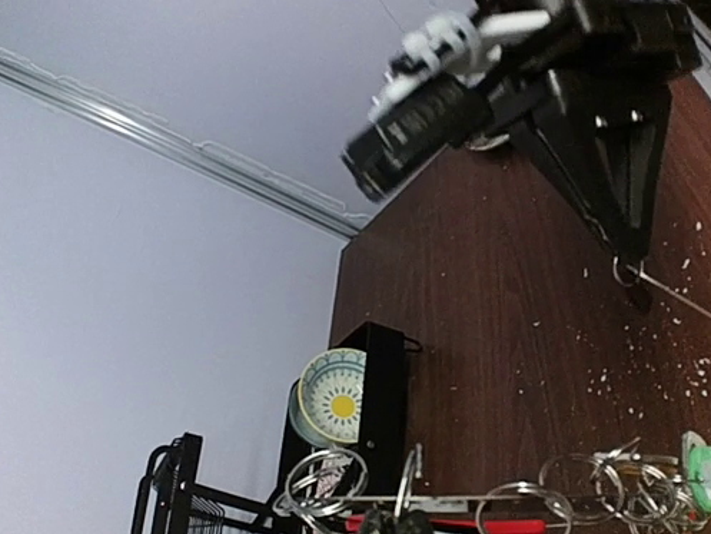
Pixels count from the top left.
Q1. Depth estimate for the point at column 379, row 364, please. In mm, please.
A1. The camera is 554 mm from the point at column 379, row 364.

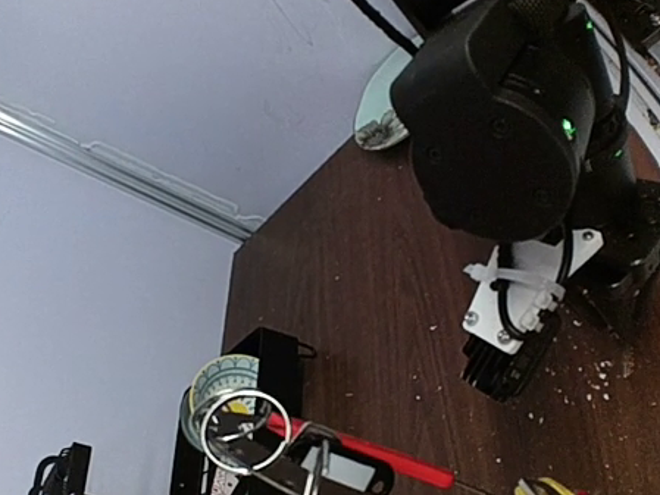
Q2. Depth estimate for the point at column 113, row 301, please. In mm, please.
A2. The camera is 761 mm from the point at column 113, row 301.

